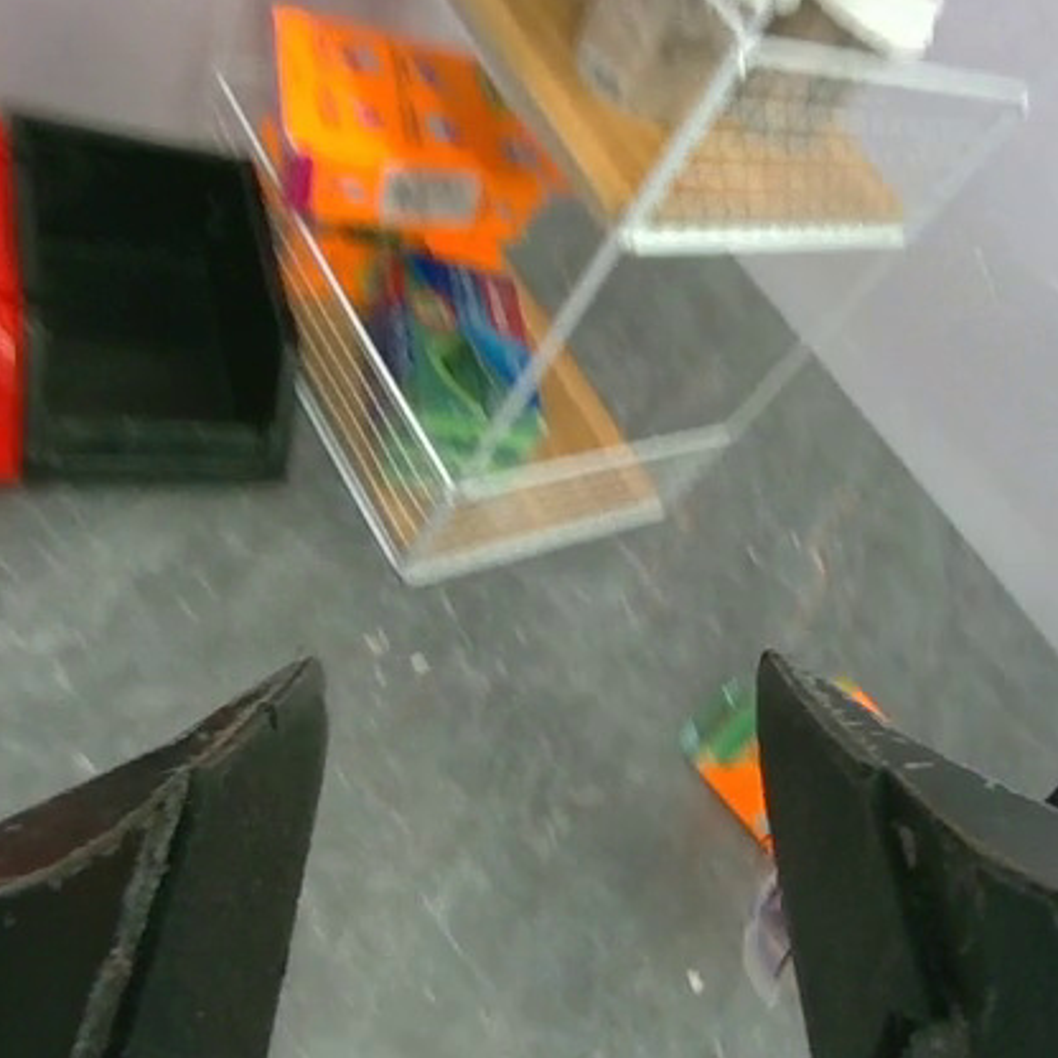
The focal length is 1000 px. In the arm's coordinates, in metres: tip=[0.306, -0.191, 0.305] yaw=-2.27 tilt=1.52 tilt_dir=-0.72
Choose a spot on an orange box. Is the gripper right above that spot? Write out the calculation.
Orange box: at (403, 141)
Where the gripper would land: (191, 1046)
Gap right in the picture ≈ -0.002 m
Gap up in the picture ≈ 0.391 m
Picture right, in the arm's axes = (cos(yaw), sin(yaw)) = (cos(-2.27), sin(-2.27)) = (-0.644, -0.765)
Picture up, in the arm's axes = (-sin(yaw), cos(yaw)) = (0.765, -0.644)
Move = gap right * picture right + gap up * picture up = -0.002 * (-0.644, -0.765) + 0.391 * (0.765, -0.644) = (0.300, -0.250) m
Target = tip + move = (0.306, -0.191) + (0.300, -0.250) = (0.606, -0.441) m
Length of the move = sqrt(0.300^2 + (-0.250)^2) = 0.391 m
Lined up (within 0.02 m)? 0.391 >= 0.02, so no
